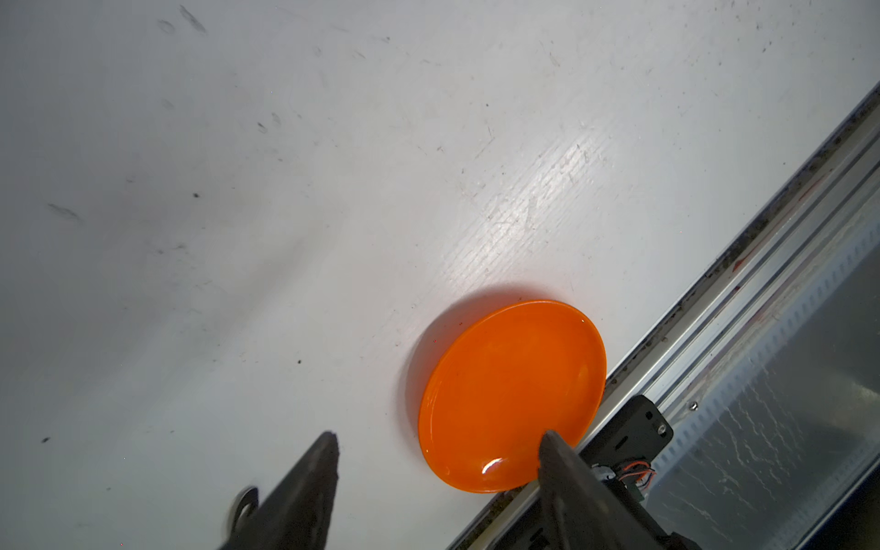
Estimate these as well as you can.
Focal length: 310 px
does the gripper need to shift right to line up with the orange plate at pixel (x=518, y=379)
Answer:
Yes.
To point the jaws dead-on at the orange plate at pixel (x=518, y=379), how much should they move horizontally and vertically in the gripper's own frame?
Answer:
0.063m to the right, 0.088m down.
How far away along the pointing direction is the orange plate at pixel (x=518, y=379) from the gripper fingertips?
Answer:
0.113m.
